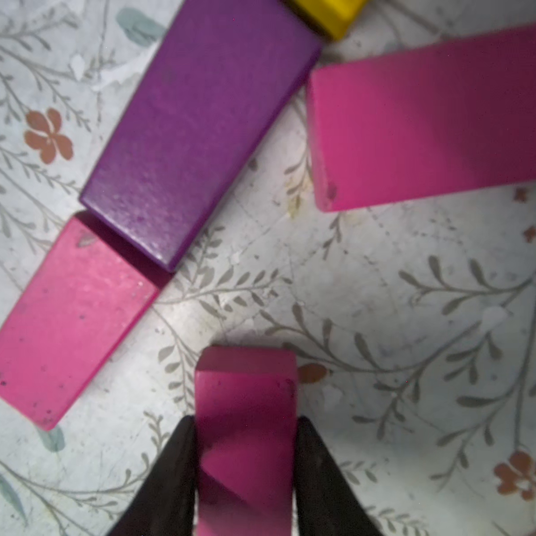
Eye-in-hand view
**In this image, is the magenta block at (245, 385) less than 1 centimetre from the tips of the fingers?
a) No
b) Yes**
a

